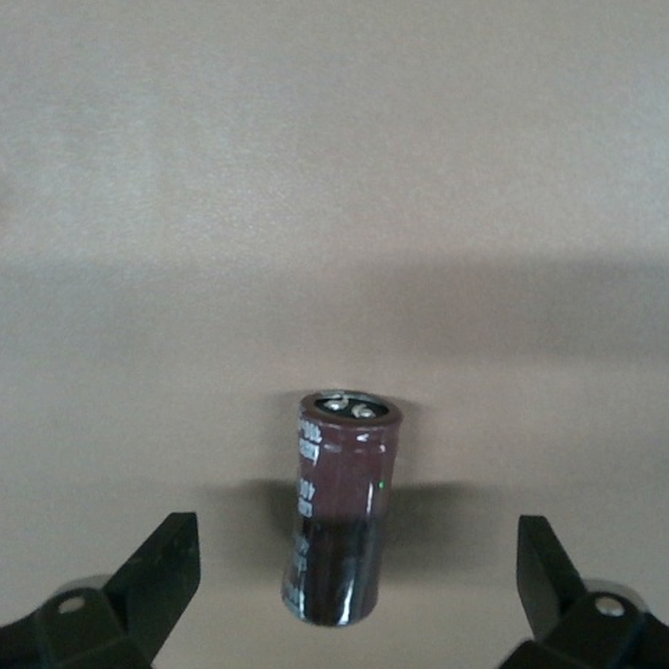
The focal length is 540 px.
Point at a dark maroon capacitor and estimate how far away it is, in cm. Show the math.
Position in the image: (349, 428)
Edge pixels: (329, 625), (352, 392)
Size in pixels = √((352 − 329)² + (625 − 392)²) = 234 px
True size ≈ 6.7 cm
Depth = focal length × true size / size in pixels = 540 × 6.7 / 234 = 15.5 cm
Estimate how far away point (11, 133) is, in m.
0.157
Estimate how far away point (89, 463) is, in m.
0.176
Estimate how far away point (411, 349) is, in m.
0.166
